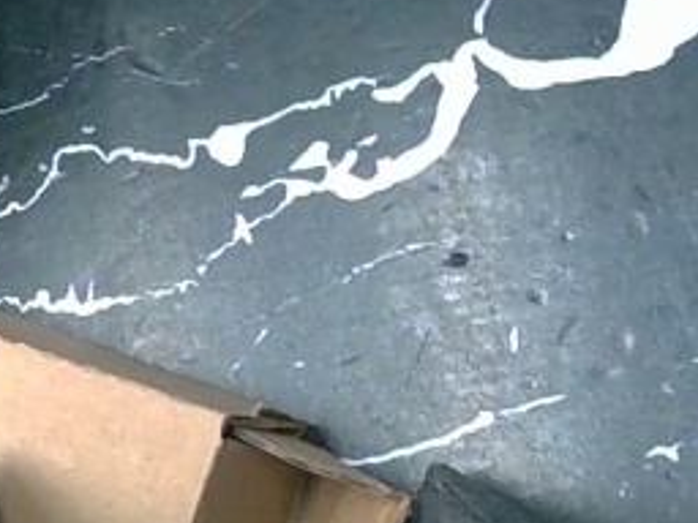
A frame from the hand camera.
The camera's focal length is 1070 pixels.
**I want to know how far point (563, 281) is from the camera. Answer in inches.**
6.2

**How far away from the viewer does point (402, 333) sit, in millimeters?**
164

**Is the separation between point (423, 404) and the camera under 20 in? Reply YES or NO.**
YES

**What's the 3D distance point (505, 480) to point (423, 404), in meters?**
0.016

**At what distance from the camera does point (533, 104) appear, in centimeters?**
16.6

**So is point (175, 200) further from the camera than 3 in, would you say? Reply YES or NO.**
YES

